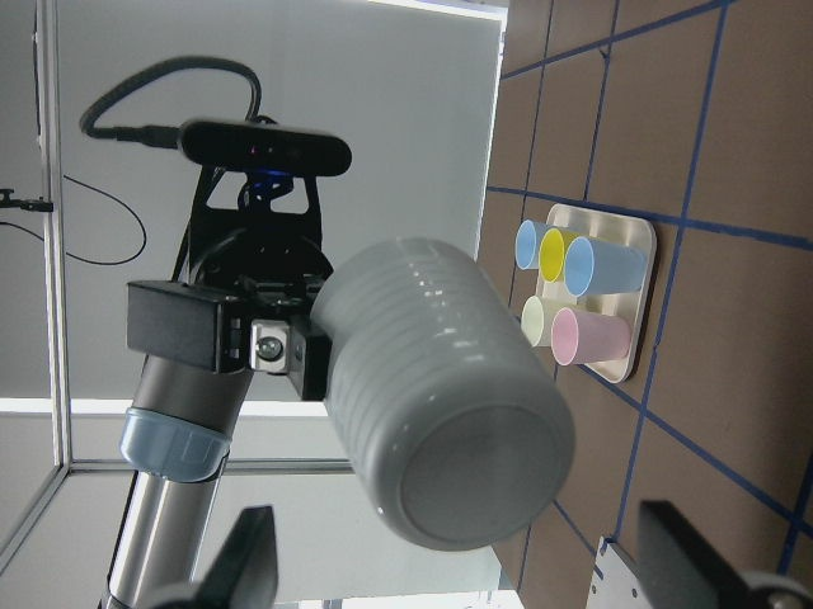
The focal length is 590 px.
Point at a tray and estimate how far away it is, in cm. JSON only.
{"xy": [611, 227], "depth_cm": 83.3}
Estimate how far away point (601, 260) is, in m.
0.726
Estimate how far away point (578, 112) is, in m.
0.953
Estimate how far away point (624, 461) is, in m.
0.783
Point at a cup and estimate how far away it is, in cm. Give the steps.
Position in the image: (586, 336)
Opposite edges: (551, 336), (630, 336)
Span in pixels = 630 - 551 = 79 px
Physical span ≈ 10.2 cm
Distance = focal length * physical span / span in pixels = 590 * 10.2 / 79 = 76.2 cm
